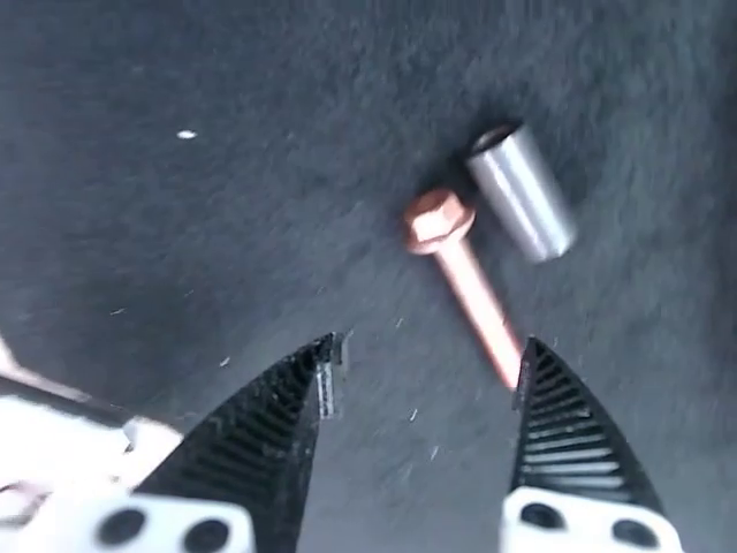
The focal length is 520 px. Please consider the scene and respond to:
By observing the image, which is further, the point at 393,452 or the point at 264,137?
the point at 393,452

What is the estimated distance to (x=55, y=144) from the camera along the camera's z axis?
164 mm

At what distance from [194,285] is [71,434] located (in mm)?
102

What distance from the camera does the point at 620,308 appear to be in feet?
0.585

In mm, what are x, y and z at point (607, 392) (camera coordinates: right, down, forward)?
(92, 47, 198)

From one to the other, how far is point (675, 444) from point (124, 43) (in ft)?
0.786

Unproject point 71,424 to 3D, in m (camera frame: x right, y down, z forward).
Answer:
(-0.124, 0.067, 0.224)

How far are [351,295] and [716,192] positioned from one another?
11.7 centimetres

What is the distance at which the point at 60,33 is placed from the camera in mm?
148

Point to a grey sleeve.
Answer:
[521, 190]

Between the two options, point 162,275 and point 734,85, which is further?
point 162,275

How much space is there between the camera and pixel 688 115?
146 mm

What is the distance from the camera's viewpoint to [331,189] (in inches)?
6.48

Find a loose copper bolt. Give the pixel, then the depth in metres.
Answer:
(461,271), 0.174 metres

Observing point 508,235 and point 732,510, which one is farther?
point 732,510

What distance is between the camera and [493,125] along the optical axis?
153mm

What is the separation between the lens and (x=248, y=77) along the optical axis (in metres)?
0.149

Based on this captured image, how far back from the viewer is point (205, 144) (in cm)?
16.1

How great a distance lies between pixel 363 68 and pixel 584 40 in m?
0.059
